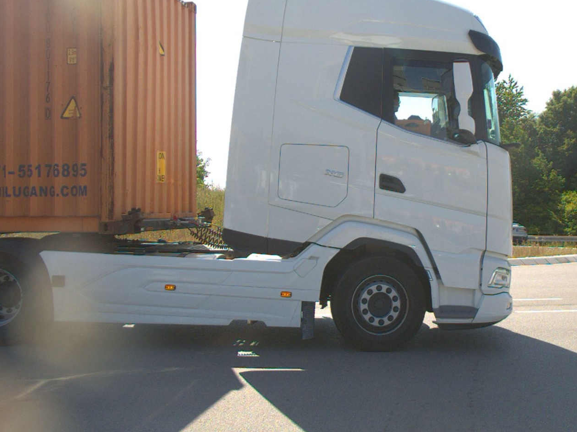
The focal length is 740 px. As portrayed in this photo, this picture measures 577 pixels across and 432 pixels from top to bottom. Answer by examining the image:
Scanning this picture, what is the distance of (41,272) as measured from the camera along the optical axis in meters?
7.94

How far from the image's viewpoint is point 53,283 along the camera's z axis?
312 inches

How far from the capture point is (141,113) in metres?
9.38

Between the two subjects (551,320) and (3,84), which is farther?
(551,320)

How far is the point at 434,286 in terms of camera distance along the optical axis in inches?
297

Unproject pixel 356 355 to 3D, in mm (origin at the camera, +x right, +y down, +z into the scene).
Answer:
(673, 1320, 7380)

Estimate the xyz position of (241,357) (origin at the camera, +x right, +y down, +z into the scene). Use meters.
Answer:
(-0.47, 1.34, 7.47)

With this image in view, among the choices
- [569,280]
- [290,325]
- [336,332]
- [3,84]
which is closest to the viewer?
[336,332]

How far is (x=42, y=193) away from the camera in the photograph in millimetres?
7981

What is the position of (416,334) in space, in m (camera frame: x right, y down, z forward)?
(1.48, 1.31, 8.54)

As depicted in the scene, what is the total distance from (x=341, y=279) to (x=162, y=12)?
4.56 metres

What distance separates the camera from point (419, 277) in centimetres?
750

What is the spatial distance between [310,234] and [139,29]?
11.6ft

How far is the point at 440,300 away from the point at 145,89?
14.5 feet

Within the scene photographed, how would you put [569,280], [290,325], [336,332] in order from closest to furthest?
[336,332] → [290,325] → [569,280]

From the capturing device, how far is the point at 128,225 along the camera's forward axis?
834 centimetres

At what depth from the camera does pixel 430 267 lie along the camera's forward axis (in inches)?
295

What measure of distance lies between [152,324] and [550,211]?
47152 millimetres

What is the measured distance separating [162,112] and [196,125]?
8.01 feet

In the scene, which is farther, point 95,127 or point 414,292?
point 95,127

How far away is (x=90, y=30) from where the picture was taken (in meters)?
8.07

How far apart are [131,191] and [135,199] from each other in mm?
122

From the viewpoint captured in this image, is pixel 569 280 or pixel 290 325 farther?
pixel 569 280
